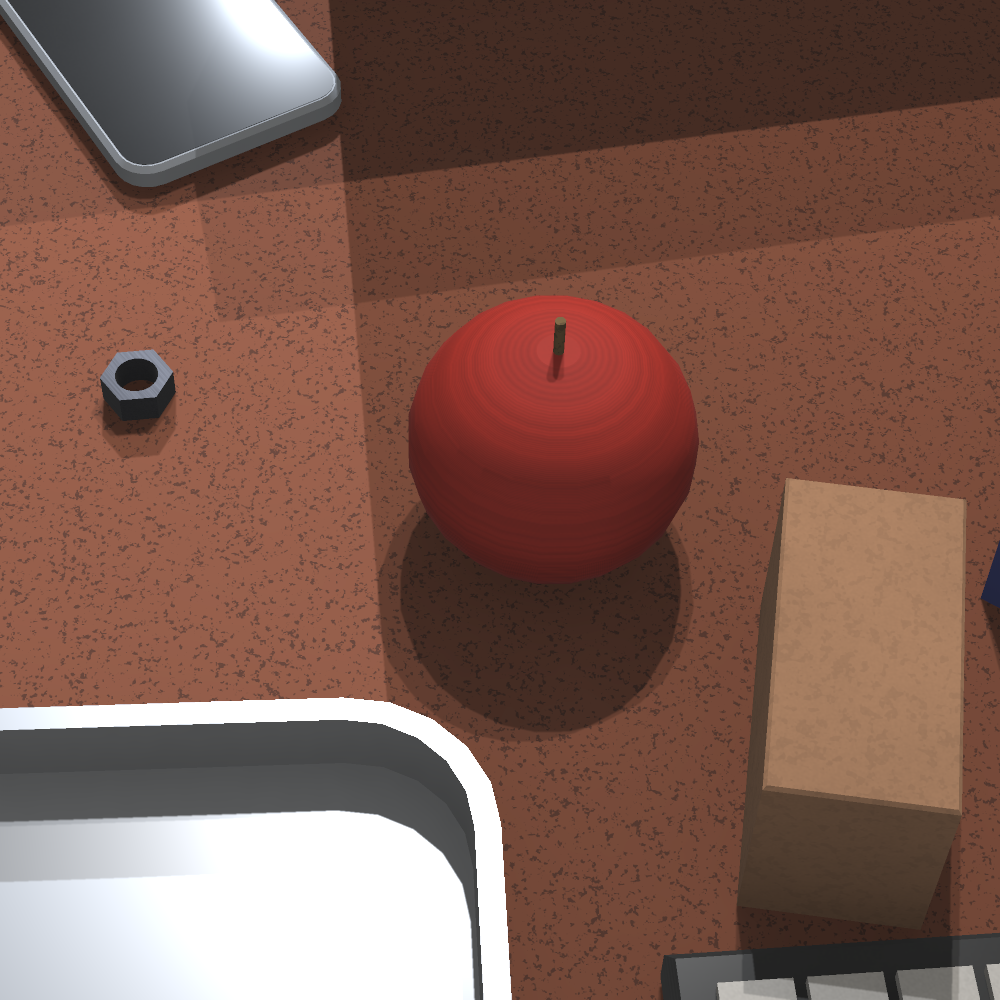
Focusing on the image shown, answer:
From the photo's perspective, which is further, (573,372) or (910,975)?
(573,372)

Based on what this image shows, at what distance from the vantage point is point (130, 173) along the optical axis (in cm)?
63.8

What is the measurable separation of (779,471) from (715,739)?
82 mm

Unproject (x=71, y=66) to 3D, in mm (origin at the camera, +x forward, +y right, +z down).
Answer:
(660, -122, -123)

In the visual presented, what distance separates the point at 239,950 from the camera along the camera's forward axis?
499 millimetres

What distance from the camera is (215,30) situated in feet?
2.199

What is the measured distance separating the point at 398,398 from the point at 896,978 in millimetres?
201

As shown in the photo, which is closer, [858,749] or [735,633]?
[858,749]

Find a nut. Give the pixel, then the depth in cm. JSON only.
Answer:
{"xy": [135, 371], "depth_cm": 59.7}

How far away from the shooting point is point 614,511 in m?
0.524

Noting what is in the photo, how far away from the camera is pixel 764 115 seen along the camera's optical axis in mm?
666

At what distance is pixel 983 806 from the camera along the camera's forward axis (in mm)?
529

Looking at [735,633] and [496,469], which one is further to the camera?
[735,633]

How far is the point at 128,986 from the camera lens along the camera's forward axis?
0.494m

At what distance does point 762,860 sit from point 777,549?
0.071 meters

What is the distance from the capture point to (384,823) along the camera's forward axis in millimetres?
519

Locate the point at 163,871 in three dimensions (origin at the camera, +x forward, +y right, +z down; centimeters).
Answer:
(51.0, -7.4, 8.2)

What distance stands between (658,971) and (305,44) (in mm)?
299
